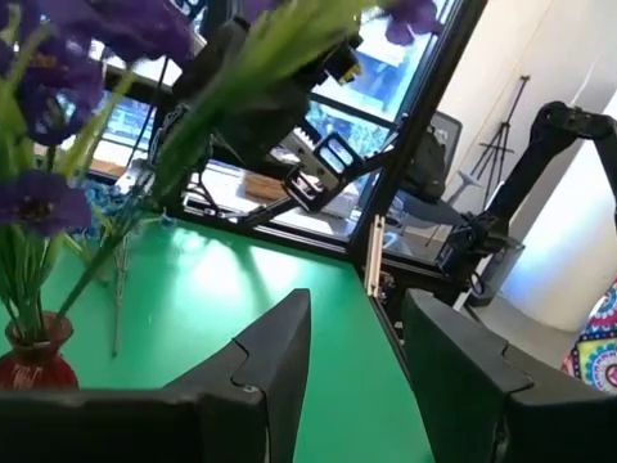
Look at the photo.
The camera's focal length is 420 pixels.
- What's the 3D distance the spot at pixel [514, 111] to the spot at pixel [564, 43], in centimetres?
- 55.2 centimetres
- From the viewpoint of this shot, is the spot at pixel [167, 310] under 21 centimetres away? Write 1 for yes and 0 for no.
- 0
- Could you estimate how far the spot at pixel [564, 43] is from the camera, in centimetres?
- 292.0 centimetres
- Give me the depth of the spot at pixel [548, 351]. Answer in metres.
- 2.555 metres
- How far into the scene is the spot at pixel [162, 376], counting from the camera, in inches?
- 16.2 inches
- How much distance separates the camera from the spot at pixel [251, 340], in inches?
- 2.9 inches
